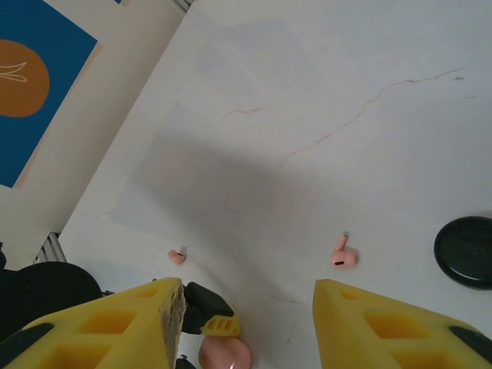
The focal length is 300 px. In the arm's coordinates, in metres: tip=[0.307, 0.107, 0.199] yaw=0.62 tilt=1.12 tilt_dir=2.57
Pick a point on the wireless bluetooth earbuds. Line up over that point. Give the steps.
Wireless bluetooth earbuds: at (177, 256)
Where the gripper would land: (402, 331)
Gap right in the image ≈ -0.255 m
Gap up in the image ≈ 0.102 m
Image right, in the arm's axes = (cos(yaw), sin(yaw)) = (cos(0.62), sin(0.62)) = (0.814, 0.581)
Image up, in the arm's axes = (-sin(yaw), cos(yaw)) = (-0.581, 0.814)
Move = gap right × image right + gap up × image up = -0.255 × (0.814, 0.581) + 0.102 × (-0.581, 0.814) = (-0.267, -0.065) m
Goal = tip + move = (0.307, 0.107) + (-0.267, -0.065) = (0.040, 0.042) m
Length of the move = √((-0.267)² + (-0.065)²) = 0.275 m
Already lined up (within 0.02 m)? 0.275 ≥ 0.02, so no
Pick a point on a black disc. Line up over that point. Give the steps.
Black disc: at (465, 250)
Where the gripper would land: (402, 331)
Gap right in the image ≈ 0.056 m
Gap up in the image ≈ 0.046 m
Image right, in the arm's axes = (cos(yaw), sin(yaw)) = (cos(0.62), sin(0.62)) = (0.814, 0.581)
Image up, in the arm's axes = (-sin(yaw), cos(yaw)) = (-0.581, 0.814)
Move = gap right × image right + gap up × image up = 0.056 × (0.814, 0.581) + 0.046 × (-0.581, 0.814) = (0.019, 0.070) m
Goal = tip + move = (0.307, 0.107) + (0.019, 0.070) = (0.326, 0.177) m
Length of the move = √(0.019² + 0.070²) = 0.073 m
Already lined up (within 0.02 m)? 0.073 ≥ 0.02, so no
